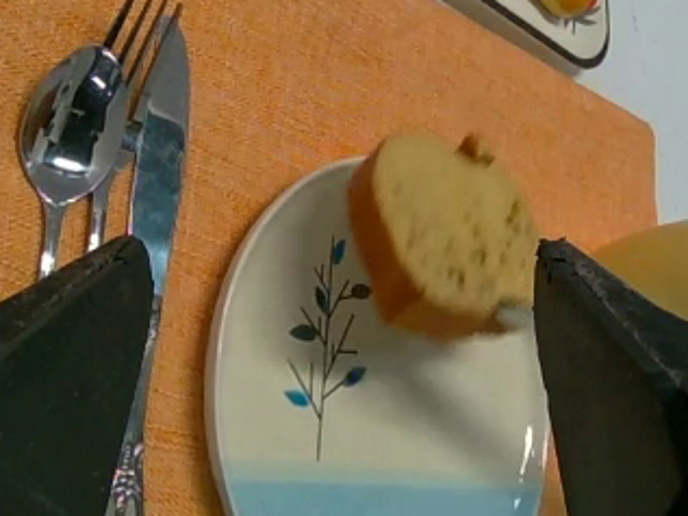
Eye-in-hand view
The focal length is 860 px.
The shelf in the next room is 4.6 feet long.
Prompt: Is the distance from the camera to the spot at (385, 293) smaller than the distance from the camera to the plate seen at (387, 499)?
Response: yep

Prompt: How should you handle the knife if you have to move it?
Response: Grip it by its handle and keep the blade pointed away from people.

Prompt: need distance the bread seen at (441, 230) to the spot at (296, 126)
Answer in a sentence.
Response: My estimate is 3.3 in.

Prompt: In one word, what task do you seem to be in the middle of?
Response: Serving

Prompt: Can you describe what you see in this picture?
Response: A gripper is over a pale plate with a leafy sprig design, with a piece of bread or cake near its jaws and a spoon, fork and knife lying alongside on an orange cloth.

Prompt: How far is the bread seen at (441, 230) from me, looking through this camera? Answer in a sentence.
Response: That's 13.2 in.

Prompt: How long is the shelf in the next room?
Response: The shelf in the next room is 4.6 feet long.

Prompt: How far does the camera sit from the spot at (435, 369)? Tell me briefly.
Response: Roughly 15.9 in from the viewpoint.

